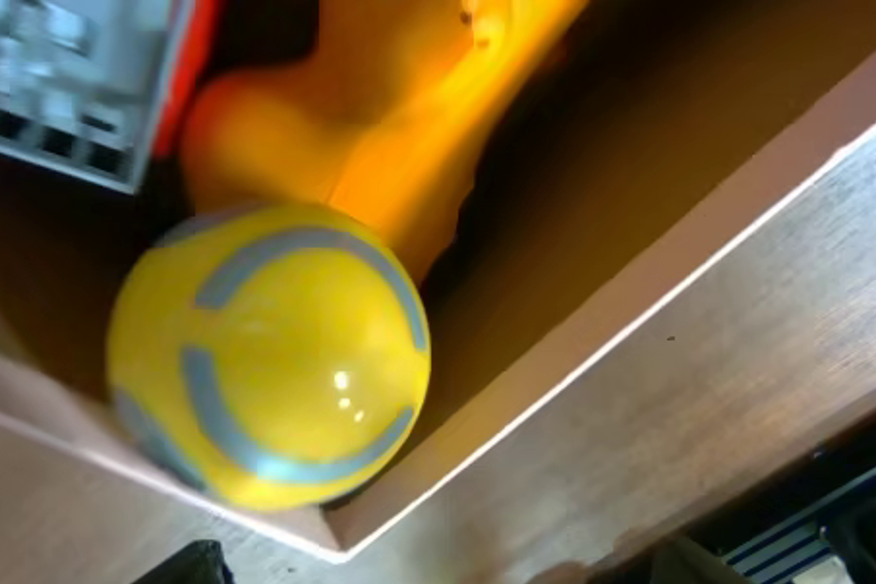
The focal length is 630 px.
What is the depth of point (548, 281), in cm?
14.1
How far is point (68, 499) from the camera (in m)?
0.257
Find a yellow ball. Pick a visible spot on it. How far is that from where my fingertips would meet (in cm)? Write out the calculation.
Where the fingertips would meet: at (438, 572), depth ≈ 9.5 cm
Yellow ball: at (269, 337), depth ≈ 9.8 cm
Forward = object depth - fingertip depth = 9.8 - 9.5 = 0.3 cm
Right of the fingertips ≈ -2.6 cm
Down from the fingertips ≈ -3.6 cm
Straight-line distance = sqrt(forward^2 + right^2 + down^2) = sqrt(0.3^2 + (-2.6)^2 + (-3.6)^2) = 4.5 cm
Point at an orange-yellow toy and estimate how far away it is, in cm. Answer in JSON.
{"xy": [350, 132], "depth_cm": 12.6}
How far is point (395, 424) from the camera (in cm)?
11.5
